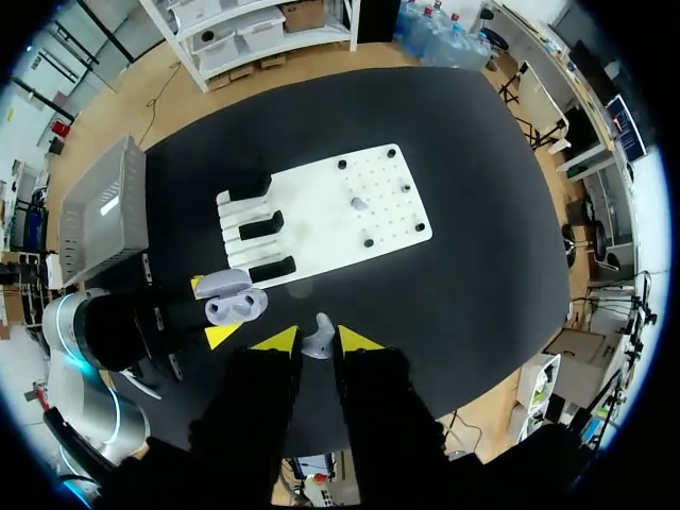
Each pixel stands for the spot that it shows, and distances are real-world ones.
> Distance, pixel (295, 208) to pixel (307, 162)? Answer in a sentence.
As the crow flies, pixel (295, 208) to pixel (307, 162) is 77 mm.
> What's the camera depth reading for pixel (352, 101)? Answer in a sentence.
By my estimate, pixel (352, 101) is 331 mm from the camera.
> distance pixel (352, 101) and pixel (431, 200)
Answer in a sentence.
Pixel (352, 101) and pixel (431, 200) are 218 mm apart.
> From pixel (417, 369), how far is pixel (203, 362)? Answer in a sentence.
From pixel (417, 369) to pixel (203, 362) it is 345 mm.
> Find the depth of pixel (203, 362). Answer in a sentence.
Pixel (203, 362) is at a depth of 298 mm.
